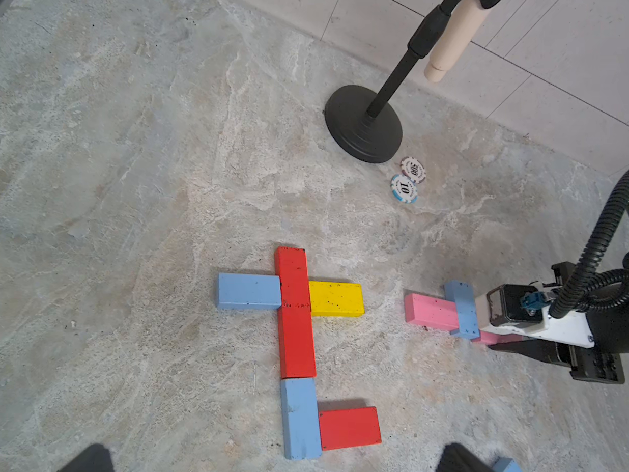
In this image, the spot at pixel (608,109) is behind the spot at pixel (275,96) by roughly 20.2 cm.
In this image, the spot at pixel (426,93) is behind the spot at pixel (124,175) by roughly 27.2 cm.
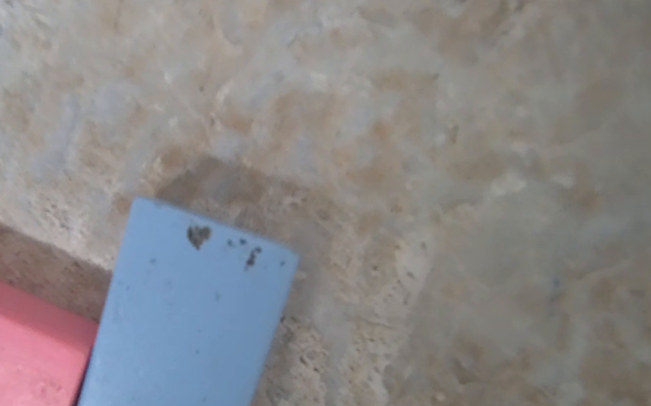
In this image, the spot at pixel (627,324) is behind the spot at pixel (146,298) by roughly 3.0 cm.
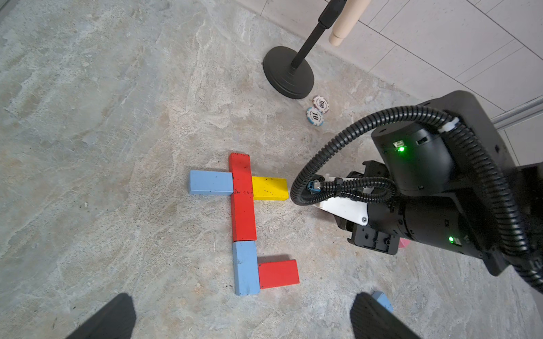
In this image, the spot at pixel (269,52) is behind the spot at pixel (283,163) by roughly 6.5 cm.
